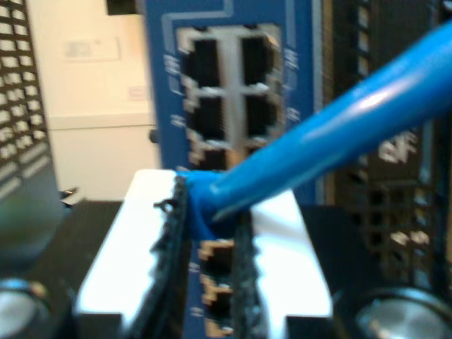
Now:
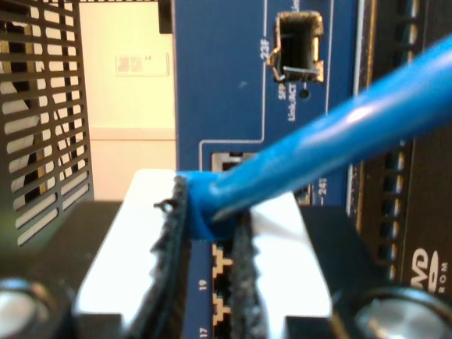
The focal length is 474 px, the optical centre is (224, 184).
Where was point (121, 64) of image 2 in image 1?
[69, 50]
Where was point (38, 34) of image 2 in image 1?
out of view
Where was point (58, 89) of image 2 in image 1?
[9, 69]
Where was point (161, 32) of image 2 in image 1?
[109, 14]
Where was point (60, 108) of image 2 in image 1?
[13, 88]
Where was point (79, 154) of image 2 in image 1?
[36, 137]
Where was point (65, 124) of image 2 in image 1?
[20, 106]
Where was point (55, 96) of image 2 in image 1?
[6, 76]
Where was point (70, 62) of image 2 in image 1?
[21, 42]
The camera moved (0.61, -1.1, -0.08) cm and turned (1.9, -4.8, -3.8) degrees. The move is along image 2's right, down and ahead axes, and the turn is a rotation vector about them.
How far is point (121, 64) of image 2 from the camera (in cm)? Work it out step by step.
In image 1: (69, 50)
Lens distortion: small
With the camera's turn undone = (69, 50) rotated by (-1.9, 4.8, 3.8) degrees = (121, 61)
Parallax in y = 61 - 64 = -3 px, too small to triangulate
Depth by eye ≈ 262.3 cm
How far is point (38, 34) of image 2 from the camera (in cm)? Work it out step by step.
In image 1: out of view, so can't triangulate
Depth by eye ≈ 40.7 cm
